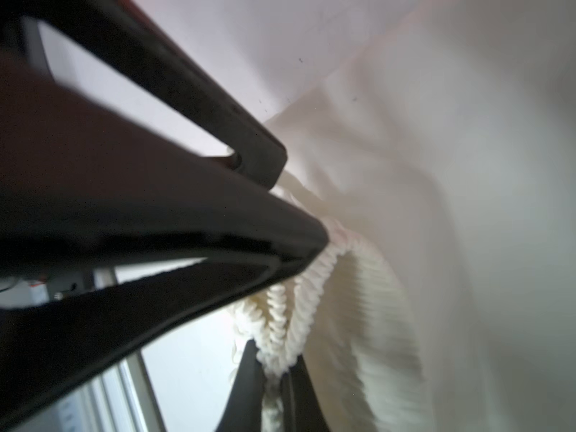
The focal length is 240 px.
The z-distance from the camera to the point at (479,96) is 11.1 centimeters.
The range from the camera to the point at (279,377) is 7.8 centimeters.
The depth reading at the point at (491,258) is 11.0 centimeters.
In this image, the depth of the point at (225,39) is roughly 16.3 centimeters.
